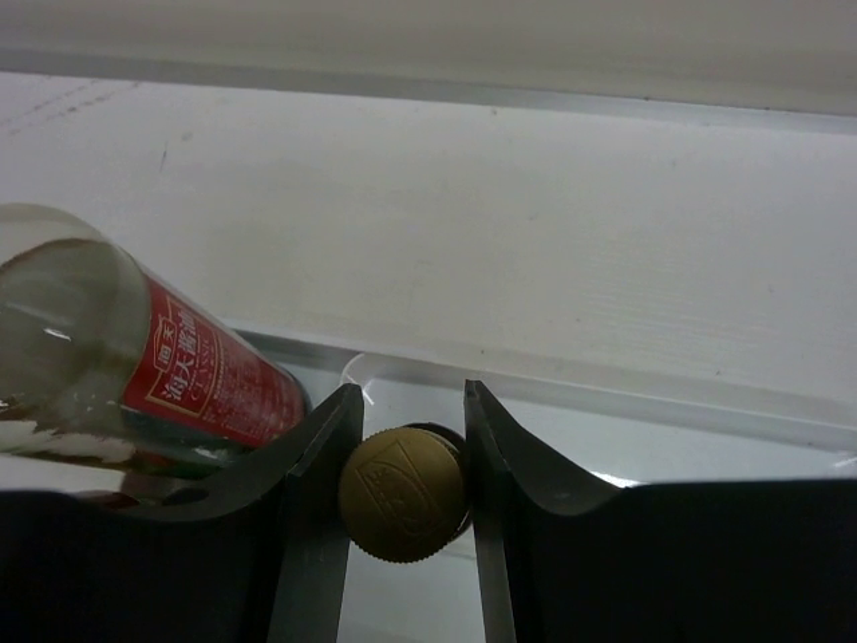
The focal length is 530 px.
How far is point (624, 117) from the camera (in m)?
0.34
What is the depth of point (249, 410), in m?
0.20
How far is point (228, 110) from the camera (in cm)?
37.1
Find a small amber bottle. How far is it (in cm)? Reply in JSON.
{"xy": [402, 493], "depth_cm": 11.1}
